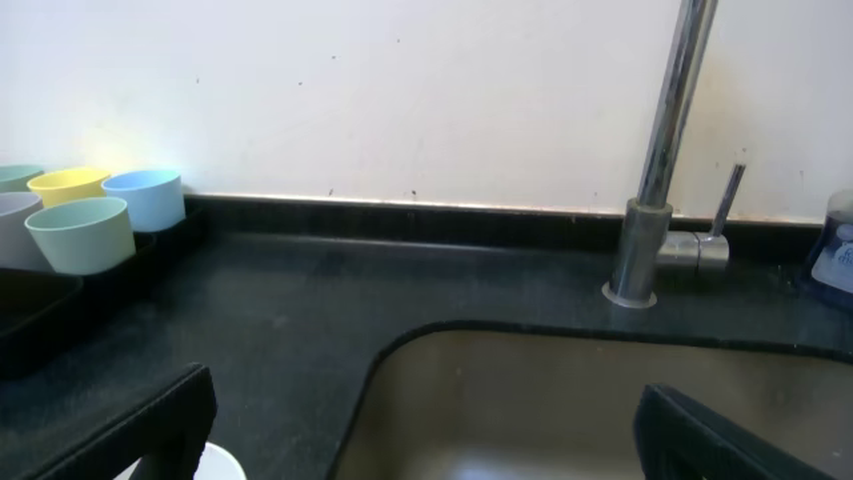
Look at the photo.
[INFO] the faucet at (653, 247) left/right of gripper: right
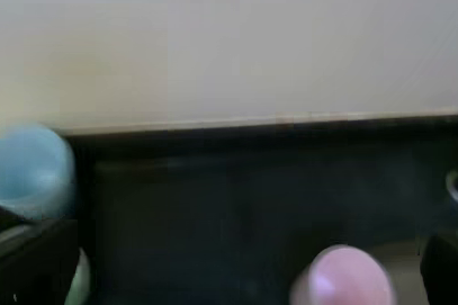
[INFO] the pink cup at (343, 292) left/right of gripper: right
